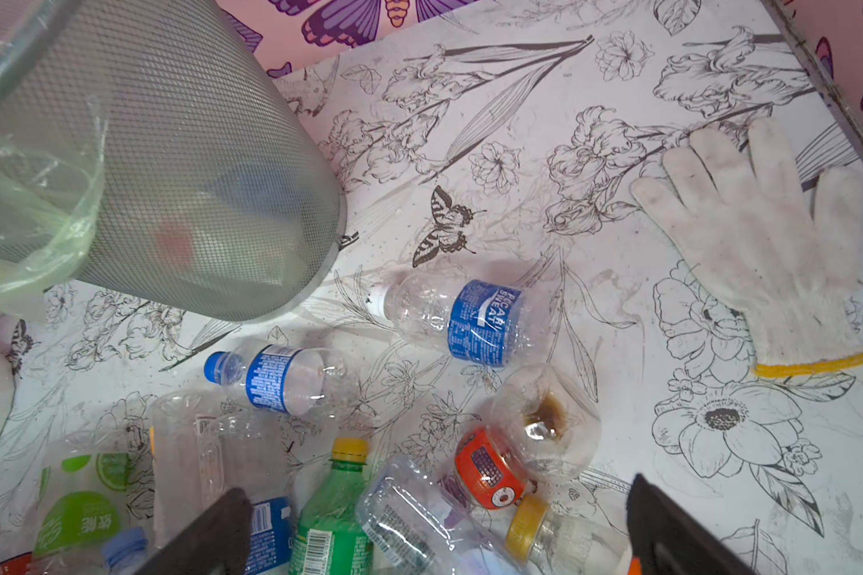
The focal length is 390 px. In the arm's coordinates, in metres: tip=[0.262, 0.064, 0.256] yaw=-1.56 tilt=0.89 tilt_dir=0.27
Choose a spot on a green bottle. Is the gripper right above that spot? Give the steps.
Green bottle: at (331, 552)
Spot straight below the gripper: (527, 478)
Offset right in the image ≈ -0.143 m
Offset up in the image ≈ -0.048 m
Image right, in the arm's axes = (cos(yaw), sin(yaw)) = (cos(-1.56), sin(-1.56)) = (0.011, -1.000)
Image up, in the arm's axes = (-sin(yaw), cos(yaw)) = (1.000, 0.011)
Move = offset right × image right + offset up × image up = -0.143 × (0.011, -1.000) + (-0.048) × (1.000, 0.011) = (-0.050, 0.142) m
Goal = tip + move = (0.262, 0.064) + (-0.050, 0.142) = (0.212, 0.206) m
Length of the move = √((-0.050)² + 0.142²) = 0.151 m
Lined up (within 0.02 m)? 0.151 ≥ 0.02, so no
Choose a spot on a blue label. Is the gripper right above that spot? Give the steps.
Blue label: at (485, 301)
Spot straight below the gripper: (527, 478)
Offset right in the image ≈ -0.021 m
Offset up in the image ≈ 0.120 m
Image right, in the arm's axes = (cos(yaw), sin(yaw)) = (cos(-1.56), sin(-1.56)) = (0.011, -1.000)
Image up, in the arm's axes = (-sin(yaw), cos(yaw)) = (1.000, 0.011)
Move = offset right × image right + offset up × image up = -0.021 × (0.011, -1.000) + 0.120 × (1.000, 0.011) = (0.120, 0.022) m
Goal = tip + move = (0.262, 0.064) + (0.120, 0.022) = (0.382, 0.086) m
Length of the move = √(0.120² + 0.022²) = 0.122 m
Lined up (within 0.02 m)? 0.122 ≥ 0.02, so no
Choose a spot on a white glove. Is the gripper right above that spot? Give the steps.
White glove: at (776, 260)
Spot straight below the gripper: (527, 478)
Offset right in the image ≈ 0.207 m
Offset up in the image ≈ 0.153 m
Image right, in the arm's axes = (cos(yaw), sin(yaw)) = (cos(-1.56), sin(-1.56)) = (0.011, -1.000)
Image up, in the arm's axes = (-sin(yaw), cos(yaw)) = (1.000, 0.011)
Move = offset right × image right + offset up × image up = 0.207 × (0.011, -1.000) + 0.153 × (1.000, 0.011) = (0.155, -0.205) m
Goal = tip + move = (0.262, 0.064) + (0.155, -0.205) = (0.417, -0.141) m
Length of the move = √(0.155² + (-0.205)²) = 0.257 m
Lined up (within 0.02 m)? 0.257 ≥ 0.02, so no
